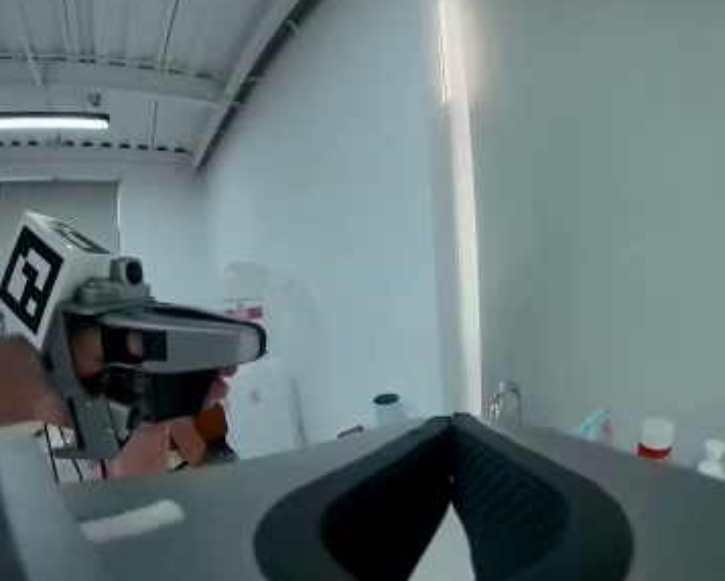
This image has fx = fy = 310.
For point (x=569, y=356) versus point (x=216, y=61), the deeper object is point (x=216, y=61).
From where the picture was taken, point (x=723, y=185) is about thirty-one centimetres away.
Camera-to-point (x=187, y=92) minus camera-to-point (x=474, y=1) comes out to one hundred forty-seven centimetres.
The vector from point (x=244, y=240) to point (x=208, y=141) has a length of one hundred seventy-three centimetres.
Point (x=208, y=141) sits three hundred fifteen centimetres from the camera.
